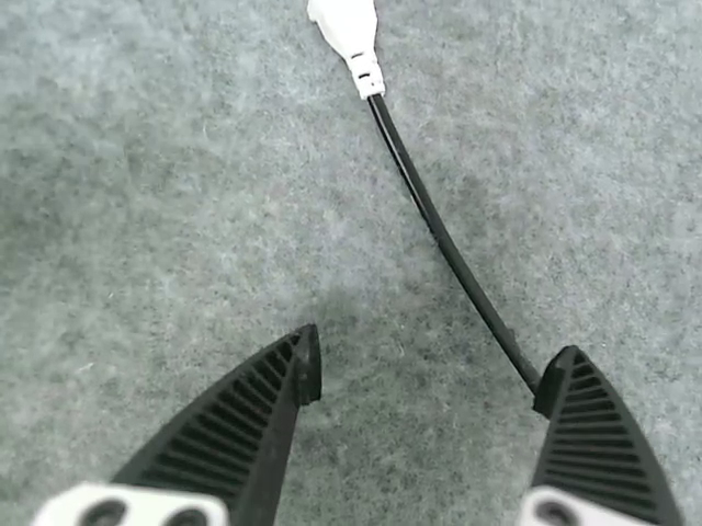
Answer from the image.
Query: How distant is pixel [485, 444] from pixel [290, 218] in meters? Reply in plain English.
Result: I'd say 0.098 m.
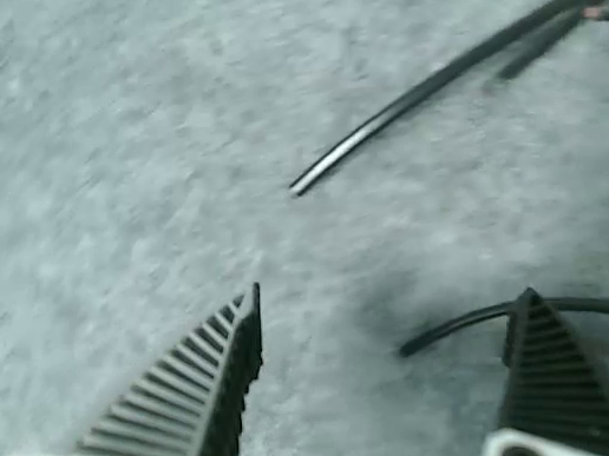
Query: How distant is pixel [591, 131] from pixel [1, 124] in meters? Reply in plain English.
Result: I'd say 0.178 m.
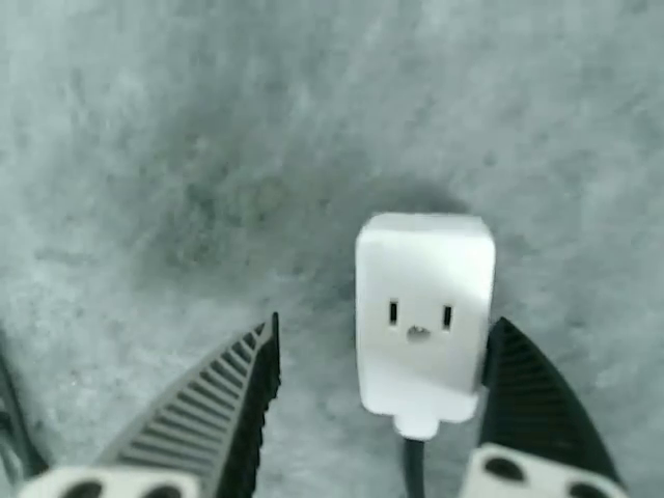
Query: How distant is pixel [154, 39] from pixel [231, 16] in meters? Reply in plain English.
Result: I'd say 0.019 m.
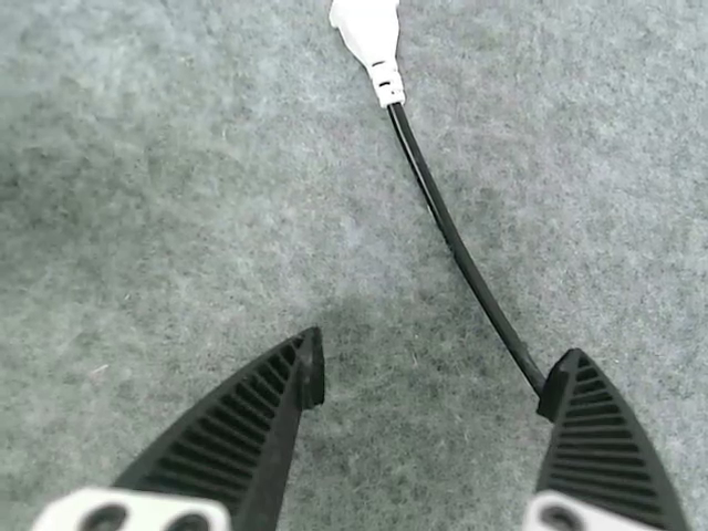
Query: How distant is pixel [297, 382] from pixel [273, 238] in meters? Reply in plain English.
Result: I'd say 0.057 m.
